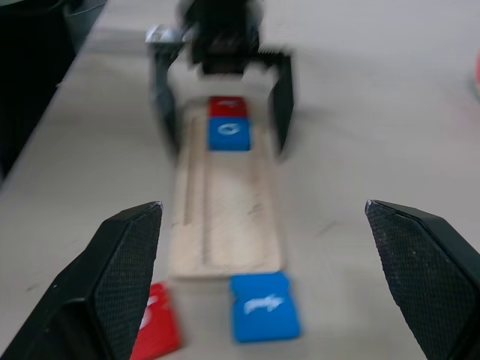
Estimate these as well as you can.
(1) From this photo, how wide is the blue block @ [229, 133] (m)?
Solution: ~0.030 m.
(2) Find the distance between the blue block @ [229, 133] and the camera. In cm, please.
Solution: ~21.9 cm.
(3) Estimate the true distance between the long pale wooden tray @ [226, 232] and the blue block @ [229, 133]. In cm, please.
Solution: ~8.0 cm.
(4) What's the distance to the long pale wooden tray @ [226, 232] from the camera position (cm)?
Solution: ~17.1 cm.
